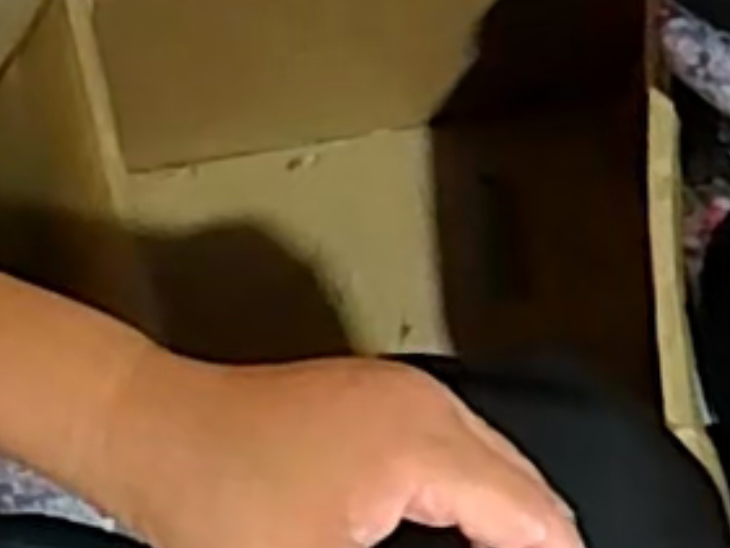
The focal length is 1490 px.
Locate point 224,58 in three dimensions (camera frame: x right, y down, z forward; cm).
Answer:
(-8.4, -12.8, 88.0)

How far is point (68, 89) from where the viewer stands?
0.689 meters

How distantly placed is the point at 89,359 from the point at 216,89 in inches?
20.61

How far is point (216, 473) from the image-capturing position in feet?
1.258

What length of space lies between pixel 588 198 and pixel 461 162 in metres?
0.085

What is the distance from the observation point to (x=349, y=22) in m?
0.865

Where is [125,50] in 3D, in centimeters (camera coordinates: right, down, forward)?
(-13.8, -12.9, 85.2)

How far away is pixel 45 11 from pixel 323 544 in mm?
429

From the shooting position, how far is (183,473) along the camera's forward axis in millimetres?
384

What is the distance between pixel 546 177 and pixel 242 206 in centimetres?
19.8

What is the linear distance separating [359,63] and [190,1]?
0.125 metres

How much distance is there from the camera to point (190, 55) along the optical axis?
87.1 centimetres

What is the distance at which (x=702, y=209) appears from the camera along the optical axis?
2.442ft

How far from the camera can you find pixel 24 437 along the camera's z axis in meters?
0.394

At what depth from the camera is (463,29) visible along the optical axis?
884mm

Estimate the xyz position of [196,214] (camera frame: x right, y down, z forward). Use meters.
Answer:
(-0.112, -0.039, 0.978)

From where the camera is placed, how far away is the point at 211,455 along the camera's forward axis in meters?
0.384

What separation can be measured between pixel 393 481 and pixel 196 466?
0.167ft
